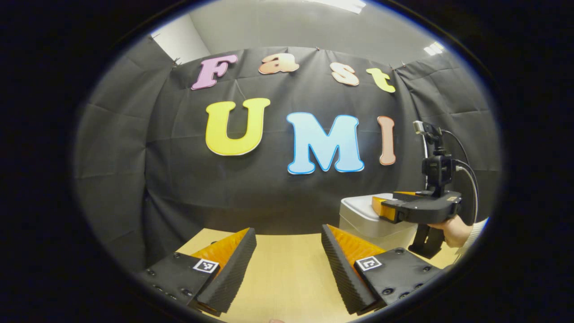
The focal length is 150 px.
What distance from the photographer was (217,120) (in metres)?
0.658

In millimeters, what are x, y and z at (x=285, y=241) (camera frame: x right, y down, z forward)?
(3, 432, 635)

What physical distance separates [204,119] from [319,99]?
2.162 feet

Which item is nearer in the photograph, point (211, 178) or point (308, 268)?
point (308, 268)

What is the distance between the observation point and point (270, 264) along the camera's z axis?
0.436 meters

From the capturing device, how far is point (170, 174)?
62.5 cm

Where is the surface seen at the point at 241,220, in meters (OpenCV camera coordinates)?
(-0.230, 0.321, 0.683)

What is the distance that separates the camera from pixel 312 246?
1.895 feet

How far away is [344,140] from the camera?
0.707m

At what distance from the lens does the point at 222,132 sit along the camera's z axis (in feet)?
2.170

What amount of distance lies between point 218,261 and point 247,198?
0.631m

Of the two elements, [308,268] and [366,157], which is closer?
[308,268]

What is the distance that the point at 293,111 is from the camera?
0.711 meters

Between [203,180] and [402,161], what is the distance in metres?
1.257

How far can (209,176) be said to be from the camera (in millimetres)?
659

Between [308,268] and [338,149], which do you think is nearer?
[308,268]

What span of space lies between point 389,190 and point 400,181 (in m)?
0.130

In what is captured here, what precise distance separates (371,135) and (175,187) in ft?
3.923

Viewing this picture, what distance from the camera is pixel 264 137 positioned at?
2.267 feet

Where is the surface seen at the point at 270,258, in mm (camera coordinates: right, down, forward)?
(-63, 437, 485)

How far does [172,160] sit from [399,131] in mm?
1485
